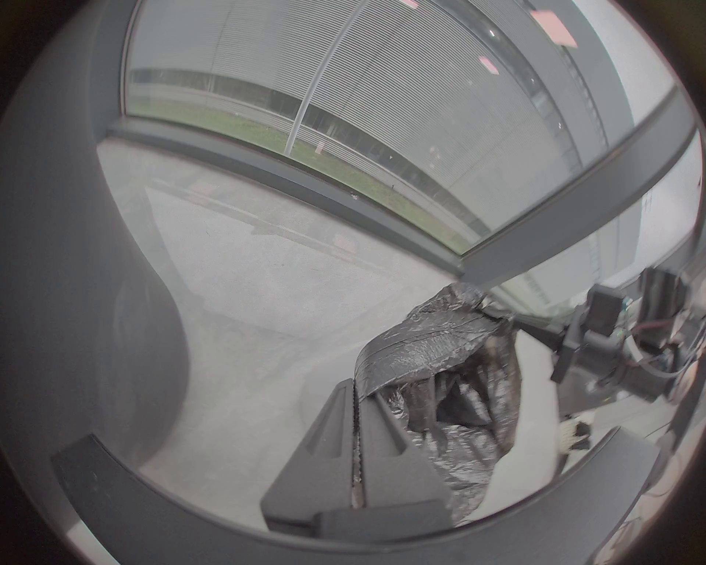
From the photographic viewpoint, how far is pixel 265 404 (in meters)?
0.255

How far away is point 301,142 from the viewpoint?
1.340 ft

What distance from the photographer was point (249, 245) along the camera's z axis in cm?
34.8

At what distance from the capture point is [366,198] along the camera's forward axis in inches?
20.79

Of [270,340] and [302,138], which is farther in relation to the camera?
[302,138]

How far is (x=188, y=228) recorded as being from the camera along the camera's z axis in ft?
0.957

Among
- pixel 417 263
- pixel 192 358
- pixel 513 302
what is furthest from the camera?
pixel 513 302

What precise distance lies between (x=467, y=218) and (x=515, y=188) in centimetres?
18.6

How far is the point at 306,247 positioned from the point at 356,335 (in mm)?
219

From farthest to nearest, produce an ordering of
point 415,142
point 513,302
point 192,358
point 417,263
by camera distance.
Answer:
point 513,302
point 417,263
point 415,142
point 192,358

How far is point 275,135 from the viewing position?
1.272ft

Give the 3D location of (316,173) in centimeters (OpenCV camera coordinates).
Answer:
(-10.0, -30.1, 47.0)

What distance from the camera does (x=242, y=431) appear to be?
0.713 feet

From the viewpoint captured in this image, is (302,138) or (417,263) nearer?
(302,138)

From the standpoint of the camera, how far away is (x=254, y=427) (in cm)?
22.9

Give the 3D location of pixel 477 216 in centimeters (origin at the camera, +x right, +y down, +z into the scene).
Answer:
(41.1, -22.4, 54.3)

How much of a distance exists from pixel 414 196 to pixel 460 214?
175 millimetres

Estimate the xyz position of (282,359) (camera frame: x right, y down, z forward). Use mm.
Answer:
(-120, 128, 298)

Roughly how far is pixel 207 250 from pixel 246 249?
0.075 metres

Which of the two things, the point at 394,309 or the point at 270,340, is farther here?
the point at 394,309

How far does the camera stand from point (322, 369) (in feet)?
1.068

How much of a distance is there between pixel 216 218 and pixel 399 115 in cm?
46.4

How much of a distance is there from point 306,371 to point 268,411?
0.092 meters
